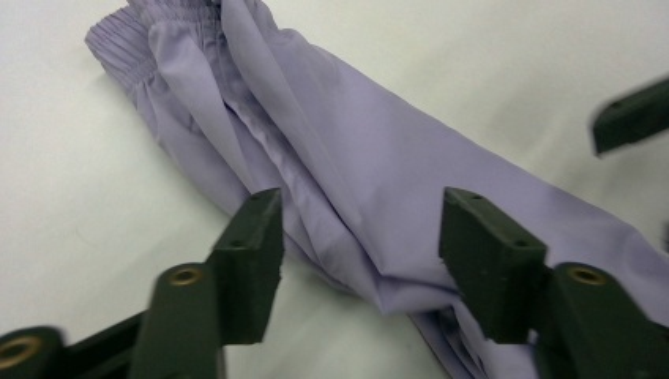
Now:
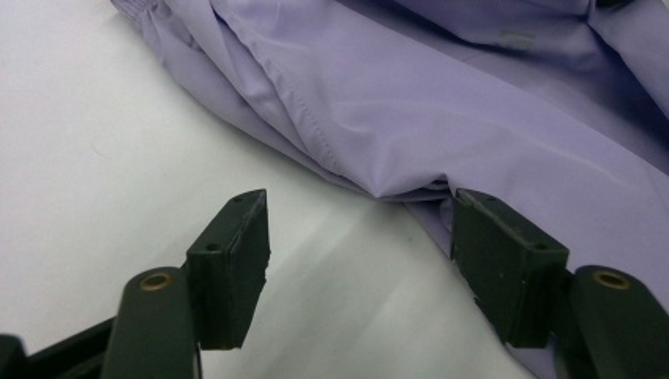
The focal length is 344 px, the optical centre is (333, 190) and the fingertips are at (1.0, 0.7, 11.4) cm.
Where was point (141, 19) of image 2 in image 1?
[136, 91]
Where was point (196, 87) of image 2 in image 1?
[197, 177]
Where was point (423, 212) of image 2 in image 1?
[425, 321]
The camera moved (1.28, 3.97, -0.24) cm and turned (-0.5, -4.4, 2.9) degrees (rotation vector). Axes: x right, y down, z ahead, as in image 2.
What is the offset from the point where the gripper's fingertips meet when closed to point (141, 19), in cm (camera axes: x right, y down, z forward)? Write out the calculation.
Match in image 1: (136, 91)
Lens distortion: small
Corrected for the turn = (136, 91) rotated by (0.5, 4.4, -2.9) degrees = (165, 101)
Parallax in y = 101 − 19 = 82 px
Pixels from centre = 101 − 190 = -89 px
Depth = (focal length × move down − pixels from centre × move ahead) ÷ parallax = (344 × 3.97 − (-89) × (-0.24)) ÷ 82 = (1365.68 − 21.36) ÷ 82 = 1344.32 ÷ 82 = 16.4 cm
Right of the camera ≈ -9.3 cm
Down from the camera ≈ -8.2 cm
From the fingertips = (right, down, depth) − fingertips = (-9.3, -8.2, 16.4) − (1.0, 0.7, 11.4) = (-10.3, -8.9, 5.0) cm
Would the fingertips close on that exact spot? no
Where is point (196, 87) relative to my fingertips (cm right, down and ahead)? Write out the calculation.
Match in image 1: (197, 177)
Lens distortion: small
Corrected for the turn = (197, 177) rotated by (0.5, 4.4, -2.9) degrees = (226, 180)
Parallax in y = 180 − 87 = 93 px
Pixels from centre = 180 − 190 = -10 px
Depth = (focal length × move down − pixels from centre × move ahead) ÷ parallax = (344 × 3.97 − (-10) × (-0.24)) ÷ 93 = (1365.68 − 2.4) ÷ 93 = 1363.28 ÷ 93 = 14.7 cm
Right of the camera = (x − centre x) × depth ÷ focal length = (196 − 333) × 14.7 ÷ 344 = -5.9 cm
Down from the camera = (y − centre y) × depth ÷ focal length = (87 − 190) × 14.7 ÷ 344 = -4.4 cm
From the fingertips = (right, down, depth) − fingertips = (-5.9, -4.4, 14.7) − (1.0, 0.7, 11.4) = (-6.9, -5.1, 3.3) cm
Would the fingertips close on that exact spot? no
